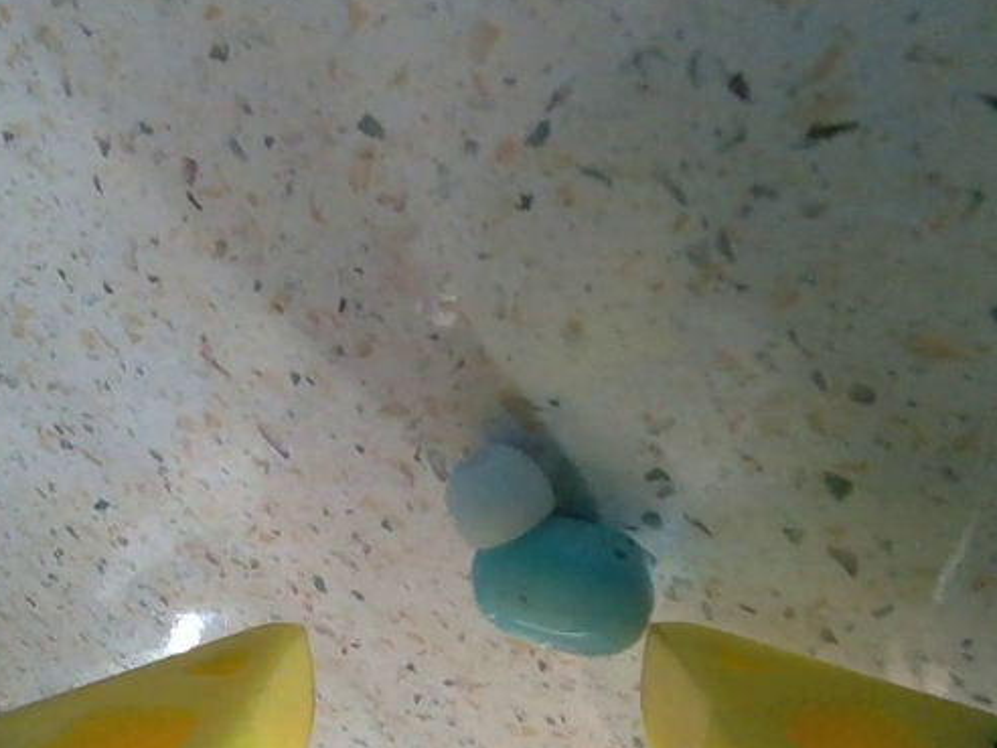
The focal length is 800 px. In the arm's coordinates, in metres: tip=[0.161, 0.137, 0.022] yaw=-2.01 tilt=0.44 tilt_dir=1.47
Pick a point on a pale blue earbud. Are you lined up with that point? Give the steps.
Pale blue earbud: pixel (499, 495)
Going straight down, the gripper lands at: (525, 567)
Error right in the image ≈ 0.000 m
Error up in the image ≈ 0.020 m
Image right, in the arm's axes = (cos(yaw), sin(yaw)) = (cos(-2.01), sin(-2.01)) = (-0.425, -0.905)
Image up, in the arm's axes = (-sin(yaw), cos(yaw)) = (0.905, -0.425)
Move = error right * image right + error up * image up = 0.000 * (-0.425, -0.905) + 0.020 * (0.905, -0.425) = (0.018, -0.009) m
Goal = tip + move = (0.161, 0.137) + (0.018, -0.009) = (0.179, 0.128) m
Length of the move = sqrt(0.018^2 + (-0.009)^2) = 0.02012 m
Lined up (within 0.02 m)? 0.02012 >= 0.02, so no
